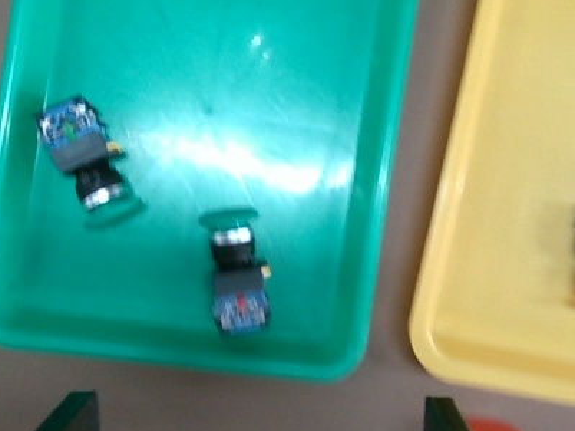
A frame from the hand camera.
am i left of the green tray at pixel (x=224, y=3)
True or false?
False.
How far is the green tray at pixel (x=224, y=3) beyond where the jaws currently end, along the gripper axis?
237 millimetres.
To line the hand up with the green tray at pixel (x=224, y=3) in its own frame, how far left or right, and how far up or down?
Left 41 millimetres and up 173 millimetres.
